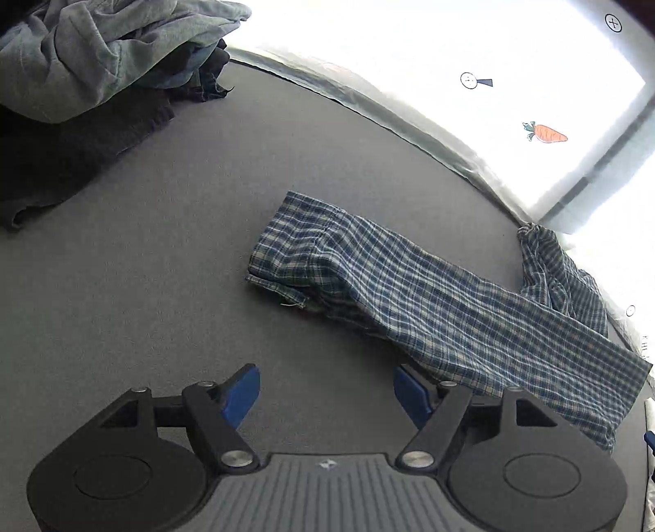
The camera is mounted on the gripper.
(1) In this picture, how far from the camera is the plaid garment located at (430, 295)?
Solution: 23.5 cm
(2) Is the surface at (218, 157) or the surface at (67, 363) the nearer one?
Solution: The surface at (67, 363)
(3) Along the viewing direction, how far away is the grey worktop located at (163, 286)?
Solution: 18.6 cm
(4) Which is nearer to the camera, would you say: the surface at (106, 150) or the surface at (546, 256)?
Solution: The surface at (106, 150)
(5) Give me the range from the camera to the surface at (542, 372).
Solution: 22.1 cm
